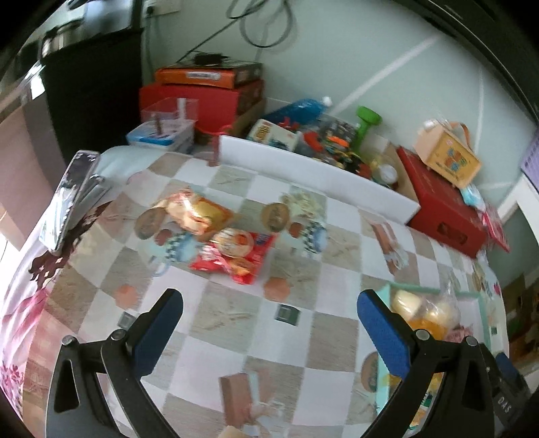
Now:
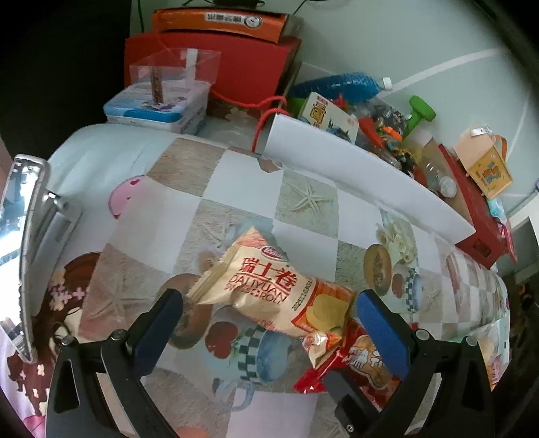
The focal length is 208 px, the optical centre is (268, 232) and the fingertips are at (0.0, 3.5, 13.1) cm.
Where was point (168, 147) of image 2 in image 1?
[160, 157]
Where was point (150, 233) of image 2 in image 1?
[144, 192]
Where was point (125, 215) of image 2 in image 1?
[133, 183]
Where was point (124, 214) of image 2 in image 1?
[133, 182]
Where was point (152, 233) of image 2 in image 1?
[144, 191]
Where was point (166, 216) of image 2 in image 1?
[153, 185]
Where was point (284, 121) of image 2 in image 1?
[226, 139]
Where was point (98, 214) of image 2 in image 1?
[120, 186]
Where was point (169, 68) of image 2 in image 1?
[168, 112]
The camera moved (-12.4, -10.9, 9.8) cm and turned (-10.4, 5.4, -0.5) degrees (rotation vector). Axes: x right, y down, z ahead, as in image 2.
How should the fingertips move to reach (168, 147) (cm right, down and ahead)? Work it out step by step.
Match in image 1: (160, 157)
Lens distortion: too large to triangulate
Estimated depth ≈ 17.3 cm
Right of the camera ≈ -9.7 cm
Down from the camera ≈ -8.2 cm
Offset = (right, down, depth) − fingertips = (-9.7, -8.2, 17.3) − (0.0, 3.5, 13.1) = (-9.7, -11.7, 4.2) cm
Would the fingertips close on that exact spot? no
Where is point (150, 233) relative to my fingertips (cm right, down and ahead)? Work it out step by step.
Match in image 1: (144, 192)
Lens distortion: too large to triangulate
Estimated depth ≈ 13.5 cm
Right of the camera ≈ -8.7 cm
Down from the camera ≈ 0.1 cm
Offset = (right, down, depth) − fingertips = (-8.7, 0.1, 13.5) − (0.0, 3.5, 13.1) = (-8.7, -3.4, 0.4) cm
Would the fingertips close on that exact spot? no
